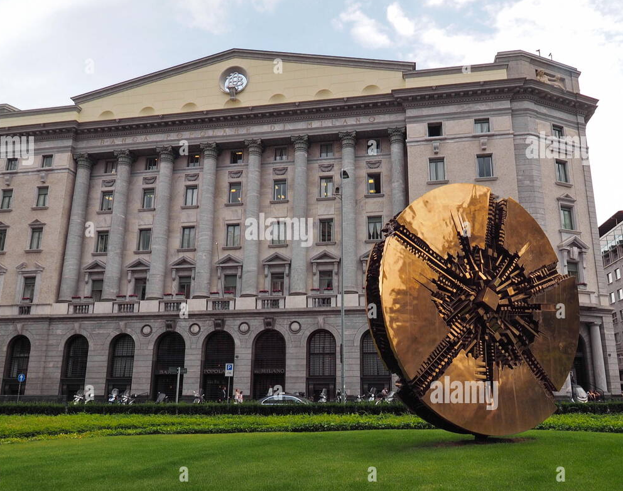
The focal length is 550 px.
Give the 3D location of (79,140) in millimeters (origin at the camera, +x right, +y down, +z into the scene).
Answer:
(-22867, -10308, 53412)

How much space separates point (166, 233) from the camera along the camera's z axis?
164ft

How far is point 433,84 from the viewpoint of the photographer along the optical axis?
162 ft

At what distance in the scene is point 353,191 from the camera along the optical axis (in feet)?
158

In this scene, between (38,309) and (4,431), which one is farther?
(38,309)

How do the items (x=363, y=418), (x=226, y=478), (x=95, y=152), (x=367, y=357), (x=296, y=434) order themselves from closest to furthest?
(x=226, y=478)
(x=296, y=434)
(x=363, y=418)
(x=367, y=357)
(x=95, y=152)

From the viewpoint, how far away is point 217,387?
45393 millimetres

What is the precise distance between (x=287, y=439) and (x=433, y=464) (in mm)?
6546

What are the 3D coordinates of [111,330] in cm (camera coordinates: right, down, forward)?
(-1726, 734, 4654)

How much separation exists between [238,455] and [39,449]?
22.8ft

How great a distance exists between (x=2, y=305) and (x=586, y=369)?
49948 millimetres

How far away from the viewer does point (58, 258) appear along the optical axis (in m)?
49.5

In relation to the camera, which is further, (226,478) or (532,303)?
(532,303)

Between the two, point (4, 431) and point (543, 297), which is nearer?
point (543, 297)

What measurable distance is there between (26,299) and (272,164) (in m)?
25.7

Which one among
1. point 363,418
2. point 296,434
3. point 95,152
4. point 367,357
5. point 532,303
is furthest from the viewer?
point 95,152

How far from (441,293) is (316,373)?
32.6 metres

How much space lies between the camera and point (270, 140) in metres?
50.9

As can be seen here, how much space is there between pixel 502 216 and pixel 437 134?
3493 cm

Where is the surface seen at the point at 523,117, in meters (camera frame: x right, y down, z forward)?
(17.66, -10.67, 47.61)

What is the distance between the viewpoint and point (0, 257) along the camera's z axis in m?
50.7

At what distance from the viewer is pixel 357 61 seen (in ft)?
169

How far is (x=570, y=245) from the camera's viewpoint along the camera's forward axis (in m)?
45.2
